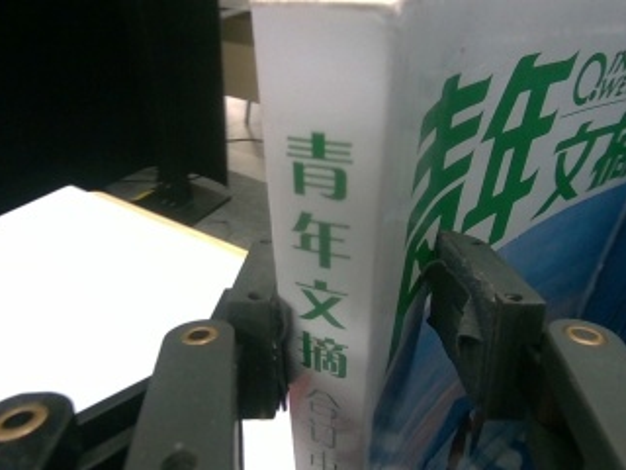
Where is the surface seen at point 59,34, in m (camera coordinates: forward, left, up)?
(1.189, 0.699, 0.555)

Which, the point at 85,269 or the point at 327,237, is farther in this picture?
the point at 85,269

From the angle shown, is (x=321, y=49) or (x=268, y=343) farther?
(x=268, y=343)

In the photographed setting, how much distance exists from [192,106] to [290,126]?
1.484 meters

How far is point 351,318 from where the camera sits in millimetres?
70

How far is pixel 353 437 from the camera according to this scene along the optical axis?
0.278 ft

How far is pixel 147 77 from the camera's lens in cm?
138.2

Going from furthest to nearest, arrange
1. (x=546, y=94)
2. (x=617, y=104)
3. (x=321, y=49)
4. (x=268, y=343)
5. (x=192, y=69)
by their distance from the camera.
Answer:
(x=192, y=69), (x=617, y=104), (x=546, y=94), (x=268, y=343), (x=321, y=49)

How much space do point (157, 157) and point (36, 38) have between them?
514mm

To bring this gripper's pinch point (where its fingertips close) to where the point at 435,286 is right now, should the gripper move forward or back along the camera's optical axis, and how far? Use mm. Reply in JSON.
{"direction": "back", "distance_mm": 21}

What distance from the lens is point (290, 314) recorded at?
2.92 inches

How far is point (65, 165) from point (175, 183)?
386mm

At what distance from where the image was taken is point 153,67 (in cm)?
136.1

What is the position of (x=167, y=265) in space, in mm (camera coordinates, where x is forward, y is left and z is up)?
(421, 142, -30)

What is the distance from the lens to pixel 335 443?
8.7 centimetres

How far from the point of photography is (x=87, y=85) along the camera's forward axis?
1.294m

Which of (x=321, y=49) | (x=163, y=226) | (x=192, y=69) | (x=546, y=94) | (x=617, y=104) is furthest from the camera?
(x=192, y=69)

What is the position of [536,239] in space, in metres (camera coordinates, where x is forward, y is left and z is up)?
(0.151, -0.081, -0.002)

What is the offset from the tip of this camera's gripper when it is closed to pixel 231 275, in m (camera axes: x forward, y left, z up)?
(0.302, 0.090, -0.032)

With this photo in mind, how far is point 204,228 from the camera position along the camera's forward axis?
155.7 cm

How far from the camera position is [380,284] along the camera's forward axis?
0.067 m

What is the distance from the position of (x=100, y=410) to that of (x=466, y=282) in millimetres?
64

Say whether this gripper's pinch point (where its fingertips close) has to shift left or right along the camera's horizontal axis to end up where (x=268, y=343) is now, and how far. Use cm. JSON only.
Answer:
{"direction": "left", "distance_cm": 2.0}

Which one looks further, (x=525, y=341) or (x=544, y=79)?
(x=544, y=79)

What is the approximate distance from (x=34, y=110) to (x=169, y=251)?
3.491ft

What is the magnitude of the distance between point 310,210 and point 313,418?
47 millimetres

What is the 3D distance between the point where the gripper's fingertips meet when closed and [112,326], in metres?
0.310
